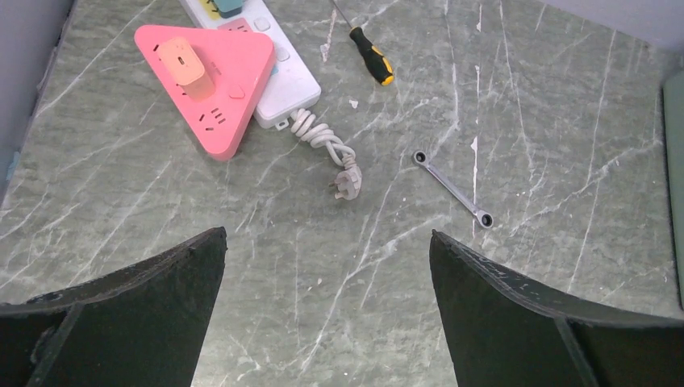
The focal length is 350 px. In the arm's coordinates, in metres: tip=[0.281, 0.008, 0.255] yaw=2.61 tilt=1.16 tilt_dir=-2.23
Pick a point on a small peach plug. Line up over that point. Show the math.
Small peach plug: at (187, 66)
Spot straight below the gripper: (273, 266)
Gap right in the picture ≈ -0.092 m
Gap up in the picture ≈ 0.162 m
Picture right, in the arm's axes = (cos(yaw), sin(yaw)) = (cos(2.61), sin(2.61)) = (-0.862, 0.507)
Picture up, in the arm's axes = (-sin(yaw), cos(yaw)) = (-0.507, -0.862)
Move = gap right × picture right + gap up × picture up = -0.092 × (-0.862, 0.507) + 0.162 × (-0.507, -0.862) = (-0.003, -0.186) m
Target = tip + move = (0.281, 0.008) + (-0.003, -0.186) = (0.278, -0.178) m
Distance to move = √((-0.003)² + (-0.186)²) = 0.186 m
Lined up before moving (within 0.02 m)? 0.186 ≥ 0.02, so no
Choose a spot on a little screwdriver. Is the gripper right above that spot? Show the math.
Little screwdriver: at (373, 59)
Spot straight below the gripper: (273, 266)
Gap right in the picture ≈ 0.107 m
Gap up in the picture ≈ 0.256 m
Picture right, in the arm's axes = (cos(yaw), sin(yaw)) = (cos(2.61), sin(2.61)) = (-0.862, 0.507)
Picture up, in the arm's axes = (-sin(yaw), cos(yaw)) = (-0.507, -0.862)
Move = gap right × picture right + gap up × picture up = 0.107 × (-0.862, 0.507) + 0.256 × (-0.507, -0.862) = (-0.222, -0.166) m
Target = tip + move = (0.281, 0.008) + (-0.222, -0.166) = (0.059, -0.158) m
Distance to move = √((-0.222)² + (-0.166)²) = 0.277 m
Lined up (within 0.02 m)? 0.277 ≥ 0.02, so no
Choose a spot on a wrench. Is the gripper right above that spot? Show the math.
Wrench: at (452, 189)
Spot straight below the gripper: (273, 266)
Gap right in the picture ≈ 0.222 m
Gap up in the picture ≈ 0.102 m
Picture right, in the arm's axes = (cos(yaw), sin(yaw)) = (cos(2.61), sin(2.61)) = (-0.862, 0.507)
Picture up, in the arm's axes = (-sin(yaw), cos(yaw)) = (-0.507, -0.862)
Move = gap right × picture right + gap up × picture up = 0.222 × (-0.862, 0.507) + 0.102 × (-0.507, -0.862) = (-0.243, 0.025) m
Target = tip + move = (0.281, 0.008) + (-0.243, 0.025) = (0.038, 0.033) m
Distance to move = √((-0.243)² + 0.025²) = 0.244 m
Lined up (within 0.02 m)? 0.244 ≥ 0.02, so no
